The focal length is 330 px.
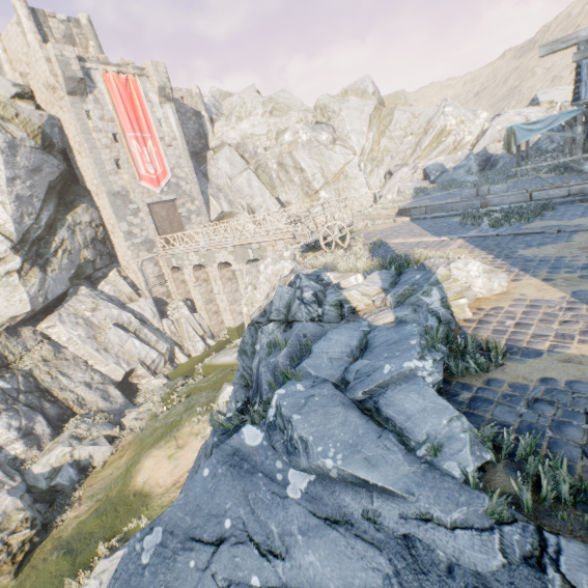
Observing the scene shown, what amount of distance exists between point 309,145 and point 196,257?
1945cm

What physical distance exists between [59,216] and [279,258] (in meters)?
21.1

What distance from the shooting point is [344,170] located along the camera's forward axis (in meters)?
36.3

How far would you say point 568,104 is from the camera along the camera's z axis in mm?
29594

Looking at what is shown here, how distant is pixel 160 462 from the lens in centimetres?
1496

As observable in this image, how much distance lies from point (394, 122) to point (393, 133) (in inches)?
50.1

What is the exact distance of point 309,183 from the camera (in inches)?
1440

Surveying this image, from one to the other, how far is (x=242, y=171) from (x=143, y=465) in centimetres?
3008

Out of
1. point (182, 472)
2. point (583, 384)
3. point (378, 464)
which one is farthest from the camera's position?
point (182, 472)

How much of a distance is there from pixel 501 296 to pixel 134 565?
642 cm

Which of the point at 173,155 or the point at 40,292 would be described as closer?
the point at 40,292

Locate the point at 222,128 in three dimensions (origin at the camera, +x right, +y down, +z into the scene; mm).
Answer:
(-7818, -18133, 37290)

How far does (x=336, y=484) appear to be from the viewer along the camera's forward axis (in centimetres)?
279

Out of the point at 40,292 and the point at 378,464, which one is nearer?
the point at 378,464

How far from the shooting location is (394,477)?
8.84 ft

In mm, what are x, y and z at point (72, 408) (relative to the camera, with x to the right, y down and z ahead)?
(-13340, 6891, 19905)

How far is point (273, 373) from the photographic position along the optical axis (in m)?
4.89

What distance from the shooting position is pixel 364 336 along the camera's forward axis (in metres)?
5.28

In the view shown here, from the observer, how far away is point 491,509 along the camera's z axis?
2.28m

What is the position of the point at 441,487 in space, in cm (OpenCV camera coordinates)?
(118, 155, 257)

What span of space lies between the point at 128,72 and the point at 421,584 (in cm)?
3455

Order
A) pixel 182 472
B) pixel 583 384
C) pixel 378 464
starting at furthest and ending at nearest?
pixel 182 472, pixel 583 384, pixel 378 464

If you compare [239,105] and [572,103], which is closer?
[572,103]
